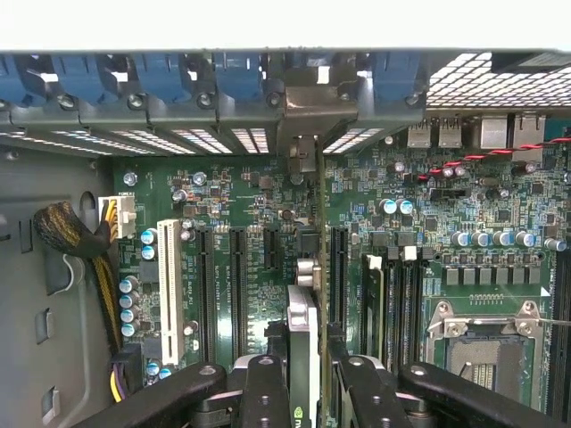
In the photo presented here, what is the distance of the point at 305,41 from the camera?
62 millimetres

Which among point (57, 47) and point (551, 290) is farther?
point (551, 290)

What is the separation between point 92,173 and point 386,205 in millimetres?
172

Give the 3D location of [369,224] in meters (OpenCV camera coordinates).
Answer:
(0.053, 0.004, 0.217)

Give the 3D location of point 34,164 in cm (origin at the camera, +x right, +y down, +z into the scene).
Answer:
(-11.0, -2.4, 15.3)

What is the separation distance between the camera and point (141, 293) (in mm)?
217

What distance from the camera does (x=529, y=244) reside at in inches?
8.32

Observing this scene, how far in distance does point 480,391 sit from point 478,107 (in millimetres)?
142

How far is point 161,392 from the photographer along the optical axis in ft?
0.282

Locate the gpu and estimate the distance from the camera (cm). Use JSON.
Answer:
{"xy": [303, 329], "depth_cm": 12.8}

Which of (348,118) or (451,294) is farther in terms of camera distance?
(451,294)

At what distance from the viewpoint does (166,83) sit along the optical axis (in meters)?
0.091

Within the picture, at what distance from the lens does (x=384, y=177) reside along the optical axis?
21.5 centimetres

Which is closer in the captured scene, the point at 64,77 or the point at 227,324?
the point at 64,77

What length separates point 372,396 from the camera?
8.3cm

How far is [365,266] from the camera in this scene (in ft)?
0.696

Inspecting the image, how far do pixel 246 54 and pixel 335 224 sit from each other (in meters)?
0.143

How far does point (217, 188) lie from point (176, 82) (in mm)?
124
